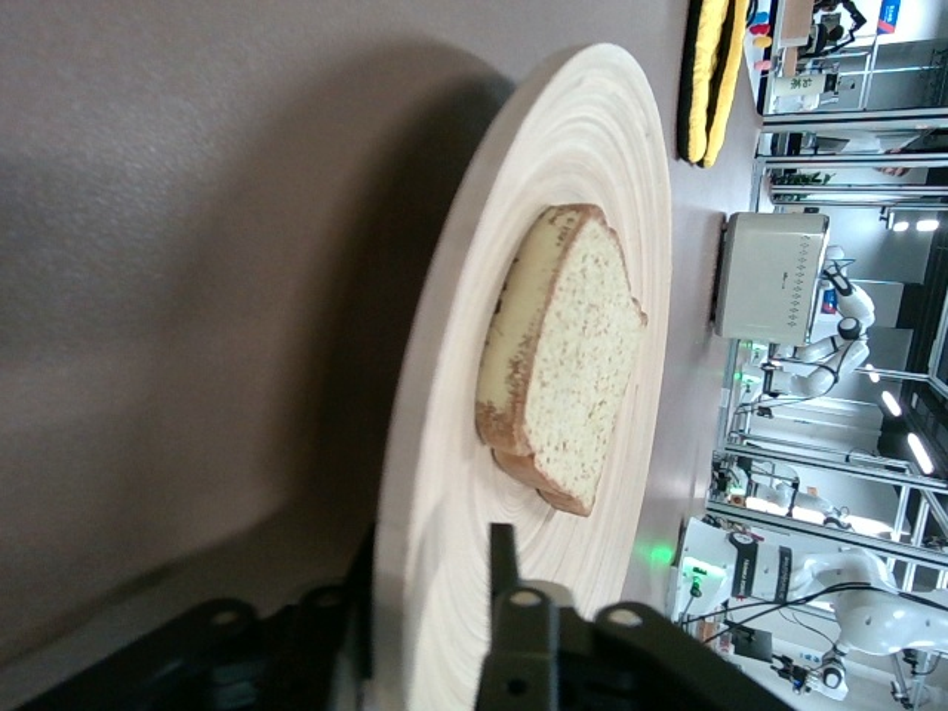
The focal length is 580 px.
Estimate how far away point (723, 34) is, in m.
0.600
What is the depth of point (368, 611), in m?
0.122
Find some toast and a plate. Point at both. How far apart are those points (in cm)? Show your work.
Toast: at (571, 357), depth ≈ 22.9 cm
Plate: at (571, 141), depth ≈ 21.0 cm
Difference across the image ≈ 7.9 cm
Depth difference = 22.9 − 21.0 = 1.9 cm
Straight-line distance = √(difference across the image² + depth difference²) = √(7.9² + 1.9²) = 8.1 cm
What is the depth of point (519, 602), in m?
0.118
